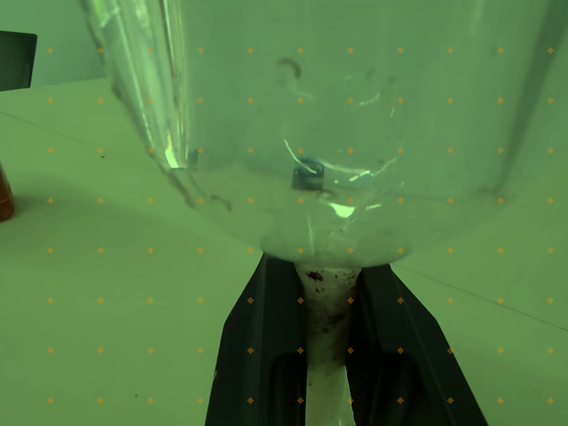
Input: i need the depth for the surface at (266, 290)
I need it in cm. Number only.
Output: 6.6
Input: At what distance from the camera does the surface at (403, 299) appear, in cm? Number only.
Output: 6.7
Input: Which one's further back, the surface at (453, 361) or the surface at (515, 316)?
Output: surface at (515, 316)
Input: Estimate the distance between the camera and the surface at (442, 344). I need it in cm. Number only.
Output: 6.3
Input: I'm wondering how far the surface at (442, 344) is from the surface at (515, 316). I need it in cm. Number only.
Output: 14.3
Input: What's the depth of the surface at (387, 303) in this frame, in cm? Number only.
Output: 6.5
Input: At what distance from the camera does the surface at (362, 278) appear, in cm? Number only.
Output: 7.1
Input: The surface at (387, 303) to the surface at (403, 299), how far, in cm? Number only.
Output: 0.4
